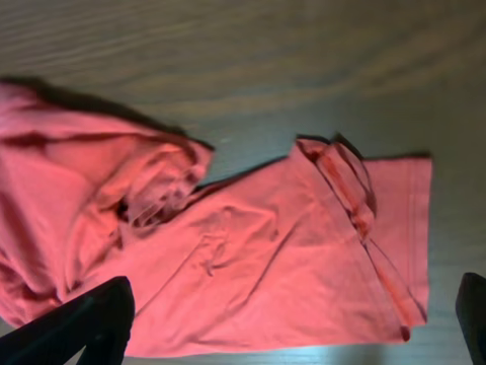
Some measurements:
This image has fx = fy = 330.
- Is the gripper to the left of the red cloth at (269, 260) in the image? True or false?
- false
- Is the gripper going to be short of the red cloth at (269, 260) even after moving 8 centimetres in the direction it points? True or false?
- true
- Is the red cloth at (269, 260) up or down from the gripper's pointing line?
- down
